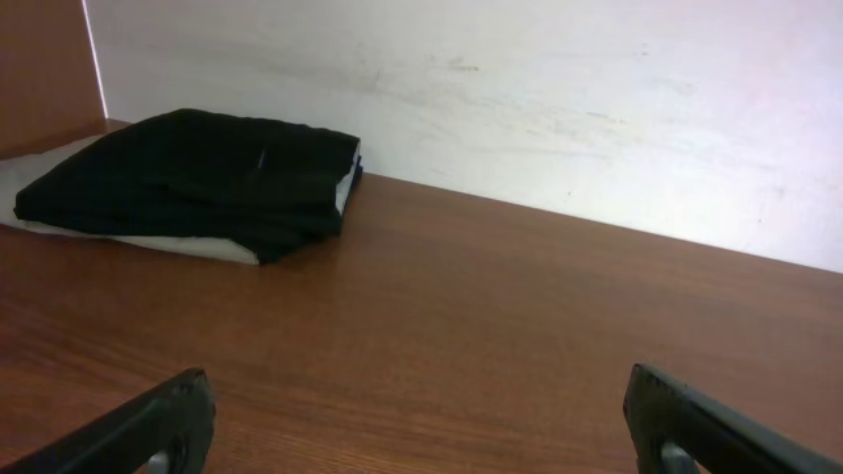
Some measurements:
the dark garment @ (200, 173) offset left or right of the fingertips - 220 millimeters left.
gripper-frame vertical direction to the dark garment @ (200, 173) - Down.
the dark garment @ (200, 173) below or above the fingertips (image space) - Above.
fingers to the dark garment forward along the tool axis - 336 millimeters.
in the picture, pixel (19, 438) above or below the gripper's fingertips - Below.
